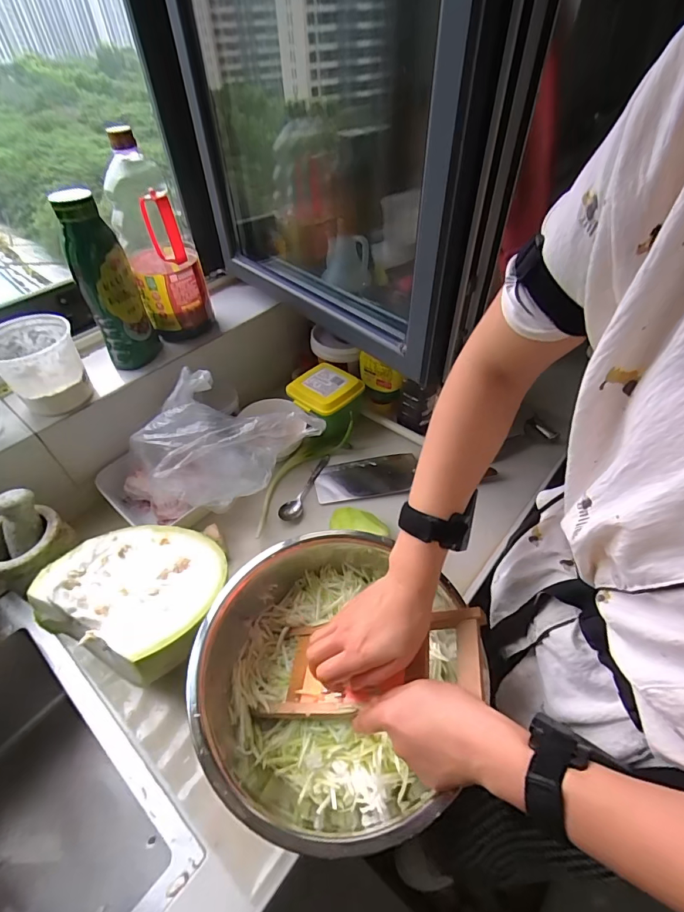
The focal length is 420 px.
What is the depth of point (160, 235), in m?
0.632
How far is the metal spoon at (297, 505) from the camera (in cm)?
73.3
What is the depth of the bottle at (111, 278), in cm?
64.0
